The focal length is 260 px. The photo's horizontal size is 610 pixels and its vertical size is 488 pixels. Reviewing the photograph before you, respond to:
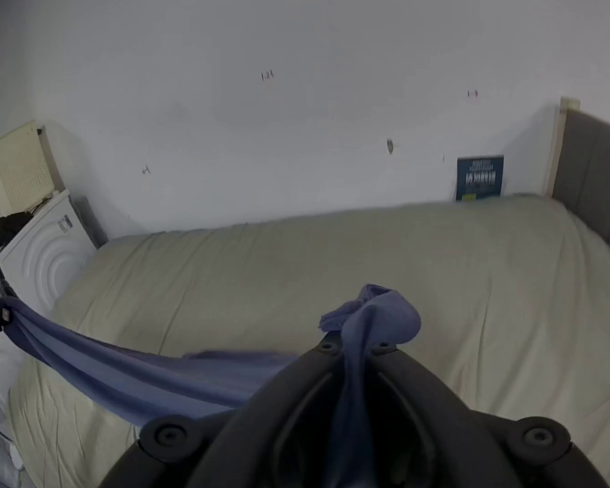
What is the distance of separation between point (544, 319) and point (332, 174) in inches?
28.81

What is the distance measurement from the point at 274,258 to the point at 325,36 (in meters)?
0.65

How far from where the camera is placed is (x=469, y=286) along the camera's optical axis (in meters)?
0.45

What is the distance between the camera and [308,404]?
0.221ft

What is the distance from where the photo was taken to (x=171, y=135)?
2.848 feet

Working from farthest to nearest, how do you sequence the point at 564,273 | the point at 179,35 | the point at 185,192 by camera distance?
the point at 185,192
the point at 179,35
the point at 564,273

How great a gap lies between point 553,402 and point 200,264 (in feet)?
3.00

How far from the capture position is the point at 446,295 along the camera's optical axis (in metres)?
0.46

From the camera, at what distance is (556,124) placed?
1.652ft

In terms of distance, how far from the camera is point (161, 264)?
0.85 m

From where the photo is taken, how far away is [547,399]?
0.734ft

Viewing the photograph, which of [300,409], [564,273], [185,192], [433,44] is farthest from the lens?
[185,192]

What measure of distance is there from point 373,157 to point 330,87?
10.24 inches

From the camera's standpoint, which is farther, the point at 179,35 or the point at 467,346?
the point at 179,35

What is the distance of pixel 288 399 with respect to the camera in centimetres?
6.7

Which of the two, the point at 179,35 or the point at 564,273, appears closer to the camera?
the point at 564,273

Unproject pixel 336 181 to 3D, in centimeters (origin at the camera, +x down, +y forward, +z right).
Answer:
(-21.2, 85.2, 10.5)

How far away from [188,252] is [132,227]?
25.91 inches

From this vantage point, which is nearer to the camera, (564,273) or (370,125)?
(564,273)

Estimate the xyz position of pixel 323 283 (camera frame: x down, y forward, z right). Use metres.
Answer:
(0.091, 0.595, 0.042)

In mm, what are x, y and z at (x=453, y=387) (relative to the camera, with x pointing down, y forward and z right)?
(231, 318, 218)

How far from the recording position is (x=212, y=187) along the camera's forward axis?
3.184ft

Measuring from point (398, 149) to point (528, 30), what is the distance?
1.995 feet
